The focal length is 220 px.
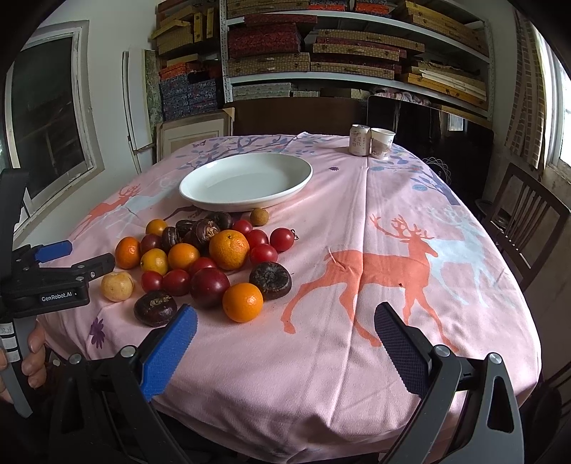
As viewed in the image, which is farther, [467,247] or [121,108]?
[121,108]

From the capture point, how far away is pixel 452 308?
18.3cm

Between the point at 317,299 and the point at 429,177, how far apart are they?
445mm

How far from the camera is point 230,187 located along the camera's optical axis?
416 millimetres

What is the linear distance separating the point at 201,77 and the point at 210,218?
1733 millimetres

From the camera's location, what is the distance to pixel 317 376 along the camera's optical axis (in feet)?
0.471

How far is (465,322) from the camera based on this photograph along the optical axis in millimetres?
164

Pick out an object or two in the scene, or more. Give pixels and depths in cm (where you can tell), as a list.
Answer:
- pink deer-print cloth (410, 257): 25.3 cm
- dark wooden chair (528, 221)

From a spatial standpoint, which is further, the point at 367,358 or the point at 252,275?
the point at 252,275

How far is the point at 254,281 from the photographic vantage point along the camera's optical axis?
8.25 inches

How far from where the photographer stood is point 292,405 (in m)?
0.124

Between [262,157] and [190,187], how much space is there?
7.35 inches

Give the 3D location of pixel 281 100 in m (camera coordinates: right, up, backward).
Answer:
(-0.034, 0.910, -1.189)

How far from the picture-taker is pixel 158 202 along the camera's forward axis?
1.327ft

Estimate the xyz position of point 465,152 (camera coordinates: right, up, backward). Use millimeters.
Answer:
(1178, 601, -994)

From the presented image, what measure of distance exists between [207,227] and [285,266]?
106 millimetres

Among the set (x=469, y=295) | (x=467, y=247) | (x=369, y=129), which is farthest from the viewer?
(x=369, y=129)

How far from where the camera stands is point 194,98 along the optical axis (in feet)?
4.216
